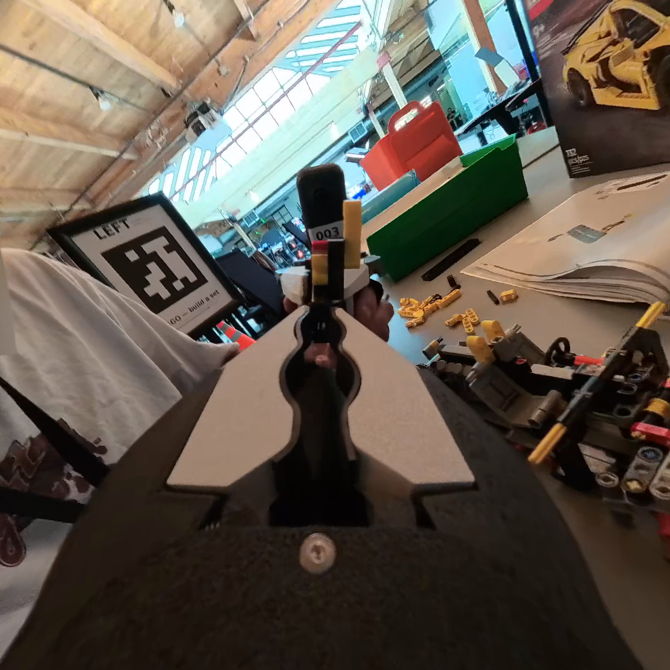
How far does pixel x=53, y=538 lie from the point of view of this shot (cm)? 21.0 cm
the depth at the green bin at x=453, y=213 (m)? 0.539 m
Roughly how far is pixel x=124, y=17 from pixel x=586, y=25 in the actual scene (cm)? 454.0 cm
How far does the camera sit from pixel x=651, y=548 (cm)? 12.6 cm
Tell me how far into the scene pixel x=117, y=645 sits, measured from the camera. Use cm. 3.9 cm
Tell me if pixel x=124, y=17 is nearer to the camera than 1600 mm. no
